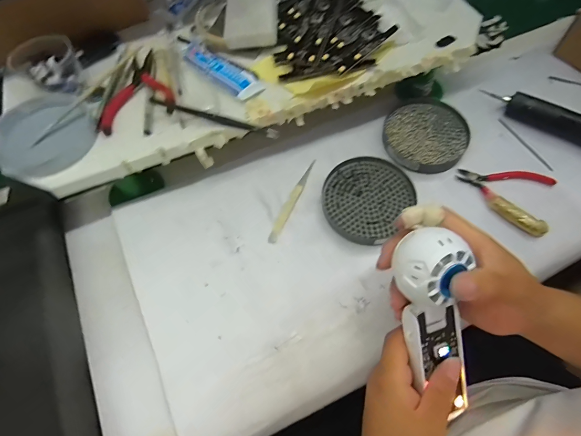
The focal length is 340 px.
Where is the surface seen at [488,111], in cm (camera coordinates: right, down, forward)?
(28.7, -15.3, 46.7)

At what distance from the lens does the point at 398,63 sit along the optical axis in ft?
1.45

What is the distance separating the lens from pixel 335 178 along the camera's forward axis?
43.0 cm

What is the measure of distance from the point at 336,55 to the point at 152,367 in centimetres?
39.6

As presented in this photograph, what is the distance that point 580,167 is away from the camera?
1.408ft

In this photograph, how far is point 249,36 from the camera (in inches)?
16.09

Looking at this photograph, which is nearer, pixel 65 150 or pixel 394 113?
pixel 65 150

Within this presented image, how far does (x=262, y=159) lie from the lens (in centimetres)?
46.5

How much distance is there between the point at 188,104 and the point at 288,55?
0.13 meters

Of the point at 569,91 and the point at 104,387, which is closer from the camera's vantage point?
the point at 104,387

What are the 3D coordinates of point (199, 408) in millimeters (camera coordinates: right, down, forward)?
(-86, 185, 341)

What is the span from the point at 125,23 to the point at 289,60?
0.828 ft

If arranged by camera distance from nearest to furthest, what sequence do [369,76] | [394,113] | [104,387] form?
[104,387]
[369,76]
[394,113]

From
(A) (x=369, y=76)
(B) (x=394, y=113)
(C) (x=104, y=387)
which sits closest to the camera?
(C) (x=104, y=387)

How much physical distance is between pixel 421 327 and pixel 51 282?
381 millimetres

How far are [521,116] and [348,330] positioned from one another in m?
0.38

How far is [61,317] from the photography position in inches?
14.95

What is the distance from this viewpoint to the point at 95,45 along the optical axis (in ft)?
1.64

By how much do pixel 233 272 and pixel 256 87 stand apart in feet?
0.69

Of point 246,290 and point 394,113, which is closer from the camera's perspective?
point 246,290

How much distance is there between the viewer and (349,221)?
0.40 metres

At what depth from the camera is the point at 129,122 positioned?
39.3cm

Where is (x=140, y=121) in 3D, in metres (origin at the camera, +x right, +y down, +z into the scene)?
(-0.163, -0.106, 0.392)
